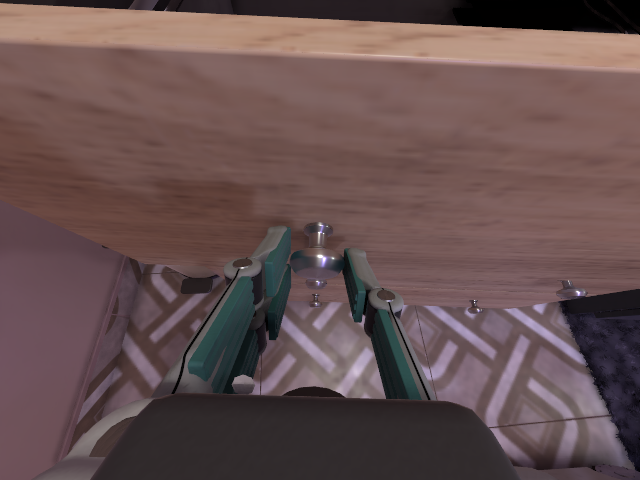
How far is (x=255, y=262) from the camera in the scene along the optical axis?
0.305 feet

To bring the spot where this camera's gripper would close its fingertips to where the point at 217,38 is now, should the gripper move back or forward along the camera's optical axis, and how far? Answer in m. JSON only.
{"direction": "back", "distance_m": 0.072}

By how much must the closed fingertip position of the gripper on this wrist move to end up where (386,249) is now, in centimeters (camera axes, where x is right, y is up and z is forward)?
(5.5, 1.2, 4.8)

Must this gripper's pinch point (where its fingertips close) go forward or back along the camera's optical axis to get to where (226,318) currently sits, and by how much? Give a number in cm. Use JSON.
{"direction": "back", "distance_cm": 6.7}

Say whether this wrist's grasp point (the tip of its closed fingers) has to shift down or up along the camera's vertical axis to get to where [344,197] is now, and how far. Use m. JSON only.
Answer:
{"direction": "up", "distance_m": 0.041}

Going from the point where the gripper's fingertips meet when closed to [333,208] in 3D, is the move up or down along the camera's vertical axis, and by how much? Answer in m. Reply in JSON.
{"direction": "up", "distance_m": 0.037}

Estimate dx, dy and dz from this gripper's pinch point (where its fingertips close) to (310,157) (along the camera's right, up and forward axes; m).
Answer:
(-0.002, 0.053, -0.040)

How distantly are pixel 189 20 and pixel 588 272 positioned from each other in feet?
1.13

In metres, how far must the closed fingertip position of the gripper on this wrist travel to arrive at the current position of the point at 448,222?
0.09

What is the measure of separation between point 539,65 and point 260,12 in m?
0.44

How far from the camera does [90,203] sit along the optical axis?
130 mm

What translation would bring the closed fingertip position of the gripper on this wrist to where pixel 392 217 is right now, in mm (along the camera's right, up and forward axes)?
(45, 33, 2)

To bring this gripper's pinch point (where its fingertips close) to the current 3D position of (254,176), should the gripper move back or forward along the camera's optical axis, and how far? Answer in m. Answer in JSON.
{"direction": "back", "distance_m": 0.028}

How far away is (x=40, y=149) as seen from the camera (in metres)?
0.09

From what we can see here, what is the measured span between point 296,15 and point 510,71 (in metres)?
0.42

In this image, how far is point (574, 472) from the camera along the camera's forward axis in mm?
541

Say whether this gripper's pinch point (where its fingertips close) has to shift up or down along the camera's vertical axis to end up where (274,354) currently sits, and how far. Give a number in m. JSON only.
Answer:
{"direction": "down", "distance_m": 0.327}

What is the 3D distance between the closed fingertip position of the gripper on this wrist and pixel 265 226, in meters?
0.05

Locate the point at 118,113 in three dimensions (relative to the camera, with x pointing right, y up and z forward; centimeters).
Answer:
(-6.8, 4.3, 7.6)

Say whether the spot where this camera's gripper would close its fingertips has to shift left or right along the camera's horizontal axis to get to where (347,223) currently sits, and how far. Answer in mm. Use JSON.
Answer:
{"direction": "right", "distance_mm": 19}
